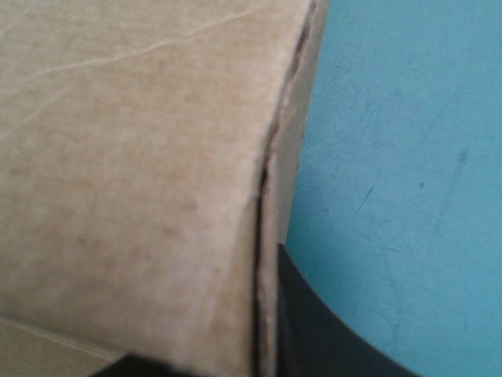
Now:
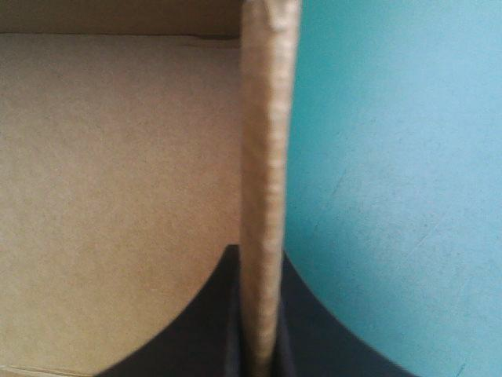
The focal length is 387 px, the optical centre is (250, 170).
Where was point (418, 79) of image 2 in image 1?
out of view
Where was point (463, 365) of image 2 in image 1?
[370, 186]
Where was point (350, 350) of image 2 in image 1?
on the gripper
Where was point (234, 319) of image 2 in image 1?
on the gripper
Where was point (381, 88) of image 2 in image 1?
out of view
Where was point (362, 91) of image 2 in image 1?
out of view
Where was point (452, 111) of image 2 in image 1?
out of view
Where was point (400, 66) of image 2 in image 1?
out of view
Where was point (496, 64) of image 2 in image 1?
out of view
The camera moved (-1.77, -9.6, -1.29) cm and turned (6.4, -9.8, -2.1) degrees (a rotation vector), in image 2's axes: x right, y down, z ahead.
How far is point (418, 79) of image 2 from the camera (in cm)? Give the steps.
In image 1: out of view, so can't triangulate
Estimated depth ≈ 36.1 cm
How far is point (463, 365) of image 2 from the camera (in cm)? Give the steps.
In image 1: (370, 186)
Lens distortion: small
With the camera's turn undone = (370, 186) rotated by (-6.4, 9.8, 2.1) degrees = (448, 239)
Parallax in y = 239 - 365 = -126 px
Pixels from centre = 239 - 170 = 69 px
Depth = (focal length × move down - pixels from centre × move ahead) / parallax = (387 × (-9.6) - 69 × (-1.29)) / (-126) = (-3715.2 - (-89.01)) / (-126) = -3626.19 / (-126) = 28.8 cm
